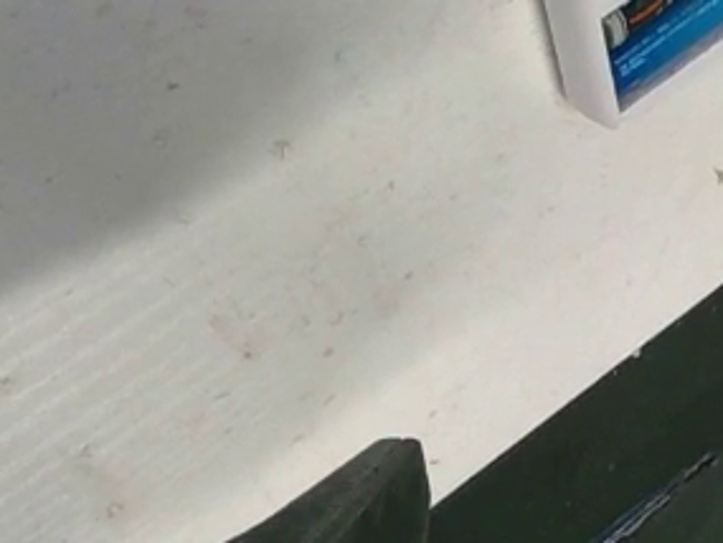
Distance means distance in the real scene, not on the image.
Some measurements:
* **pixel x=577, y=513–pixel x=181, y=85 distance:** 176 millimeters
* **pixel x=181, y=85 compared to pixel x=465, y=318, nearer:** pixel x=181, y=85
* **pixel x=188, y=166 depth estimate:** 184 millimeters
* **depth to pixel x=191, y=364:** 203 millimeters
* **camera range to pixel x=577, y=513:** 298 millimeters
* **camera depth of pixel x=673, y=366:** 292 millimeters
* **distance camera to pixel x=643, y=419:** 296 millimeters
